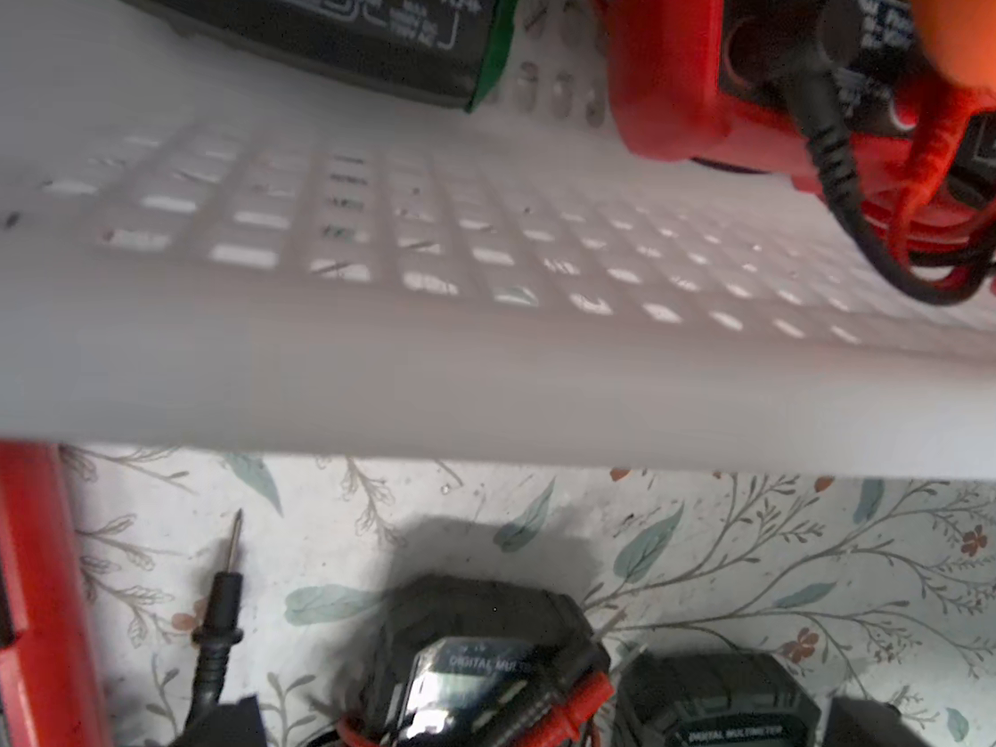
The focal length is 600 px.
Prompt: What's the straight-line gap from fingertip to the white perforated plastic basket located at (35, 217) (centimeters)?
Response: 9.0

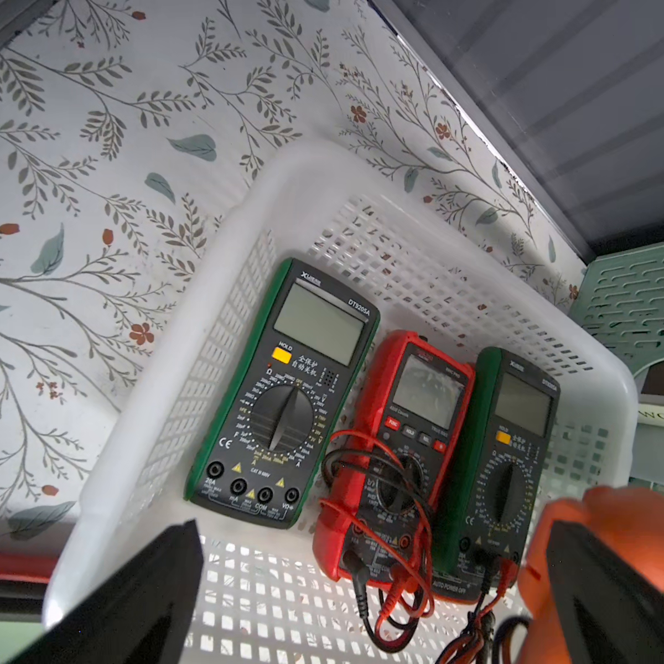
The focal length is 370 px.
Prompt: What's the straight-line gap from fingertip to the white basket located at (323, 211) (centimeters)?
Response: 19.3

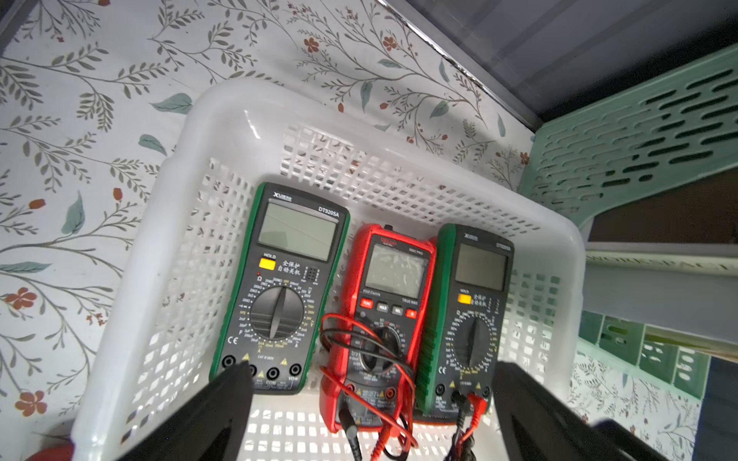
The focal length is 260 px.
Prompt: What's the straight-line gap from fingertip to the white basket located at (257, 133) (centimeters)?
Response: 16.8

